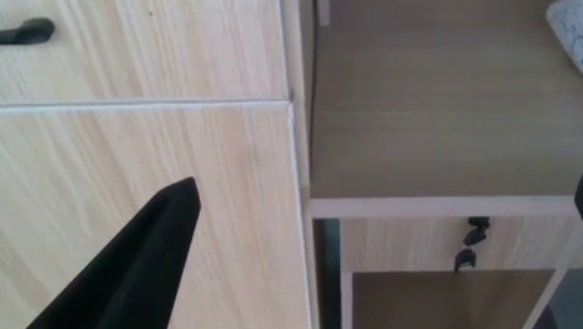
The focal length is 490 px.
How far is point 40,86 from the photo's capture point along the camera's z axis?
16.46 inches

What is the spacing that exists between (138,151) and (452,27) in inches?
18.05

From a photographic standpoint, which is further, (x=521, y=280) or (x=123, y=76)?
(x=521, y=280)

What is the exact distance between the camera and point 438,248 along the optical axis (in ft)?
1.718

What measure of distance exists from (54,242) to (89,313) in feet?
1.739

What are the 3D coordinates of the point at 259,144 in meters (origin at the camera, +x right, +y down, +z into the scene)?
(-0.026, -0.016, 0.435)

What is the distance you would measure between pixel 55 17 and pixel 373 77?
0.354 meters

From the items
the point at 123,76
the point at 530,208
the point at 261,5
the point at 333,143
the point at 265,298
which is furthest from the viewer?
the point at 265,298

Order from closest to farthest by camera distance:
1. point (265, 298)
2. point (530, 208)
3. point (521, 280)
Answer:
point (530, 208) → point (265, 298) → point (521, 280)

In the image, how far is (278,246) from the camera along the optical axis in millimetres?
533

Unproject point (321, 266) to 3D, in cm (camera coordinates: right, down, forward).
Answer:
(4.1, 13.4, 63.3)

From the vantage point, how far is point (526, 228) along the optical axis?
0.493 m

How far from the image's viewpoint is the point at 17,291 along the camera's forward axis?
0.647 metres

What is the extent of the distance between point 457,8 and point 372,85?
0.228 m

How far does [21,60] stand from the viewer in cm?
40.2

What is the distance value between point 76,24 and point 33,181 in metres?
0.193

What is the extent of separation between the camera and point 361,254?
1.809 ft

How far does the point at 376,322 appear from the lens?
0.963 metres

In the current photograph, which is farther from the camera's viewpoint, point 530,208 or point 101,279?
point 530,208

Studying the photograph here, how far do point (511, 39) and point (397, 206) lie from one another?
1.098ft

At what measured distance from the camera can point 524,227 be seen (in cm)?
49.1

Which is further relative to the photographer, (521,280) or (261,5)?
(521,280)

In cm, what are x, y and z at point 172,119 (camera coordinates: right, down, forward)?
(-9.8, -3.6, 42.7)
